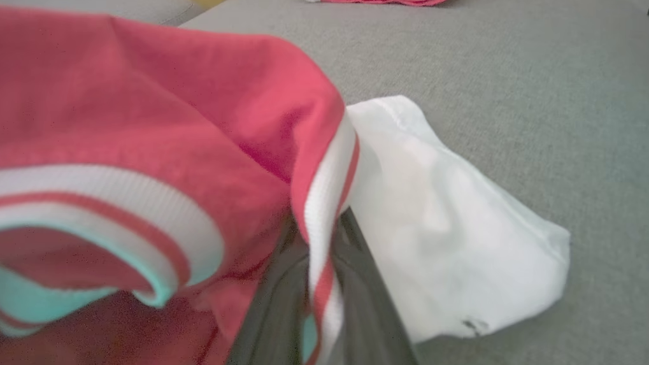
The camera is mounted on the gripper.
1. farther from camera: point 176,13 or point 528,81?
Point 176,13.
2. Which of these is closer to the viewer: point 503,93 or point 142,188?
Point 142,188.
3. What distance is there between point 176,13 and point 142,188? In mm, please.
About 549 millimeters.
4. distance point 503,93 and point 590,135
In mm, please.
About 50 millimeters.
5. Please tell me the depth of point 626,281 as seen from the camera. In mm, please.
About 111 millimeters.
